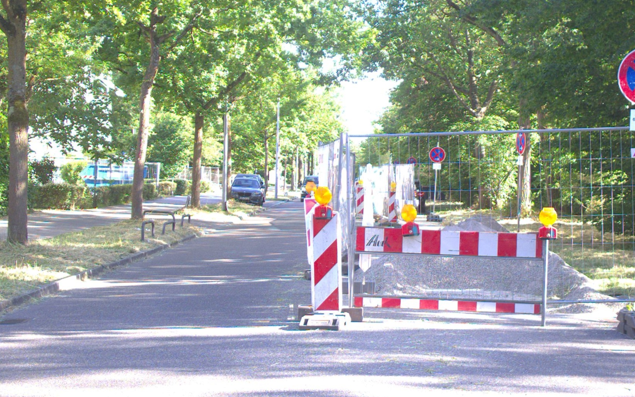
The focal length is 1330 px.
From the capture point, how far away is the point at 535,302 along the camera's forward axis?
55.5 feet

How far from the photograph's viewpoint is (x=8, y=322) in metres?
15.1

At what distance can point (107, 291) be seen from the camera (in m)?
18.9

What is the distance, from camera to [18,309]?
16.2 m

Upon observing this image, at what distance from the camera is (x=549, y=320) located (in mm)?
14730

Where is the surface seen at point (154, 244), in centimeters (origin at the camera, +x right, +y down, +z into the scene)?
(-342, 97, 2792)

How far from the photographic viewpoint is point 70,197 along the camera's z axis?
49.9 m

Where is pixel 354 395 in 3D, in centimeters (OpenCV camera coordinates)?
(26, 138, 937)

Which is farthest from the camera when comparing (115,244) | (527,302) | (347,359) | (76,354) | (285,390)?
(115,244)

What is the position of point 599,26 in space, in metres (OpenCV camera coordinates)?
(5.06, -3.06, 23.82)

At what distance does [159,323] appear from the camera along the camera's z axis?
47.5ft

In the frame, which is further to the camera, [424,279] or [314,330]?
[424,279]

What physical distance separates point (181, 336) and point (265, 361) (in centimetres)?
216

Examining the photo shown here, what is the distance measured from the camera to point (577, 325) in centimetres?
1437

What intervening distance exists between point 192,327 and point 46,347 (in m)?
1.90

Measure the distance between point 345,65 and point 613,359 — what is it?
3885 centimetres

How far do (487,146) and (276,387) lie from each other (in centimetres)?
4425

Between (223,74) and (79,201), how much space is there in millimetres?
8756

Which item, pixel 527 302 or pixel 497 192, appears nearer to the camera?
pixel 527 302

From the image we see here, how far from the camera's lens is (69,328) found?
1415cm

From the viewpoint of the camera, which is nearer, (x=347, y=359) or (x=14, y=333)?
(x=347, y=359)

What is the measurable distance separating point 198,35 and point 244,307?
22127mm

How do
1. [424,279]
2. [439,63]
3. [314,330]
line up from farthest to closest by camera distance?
[439,63] > [424,279] > [314,330]
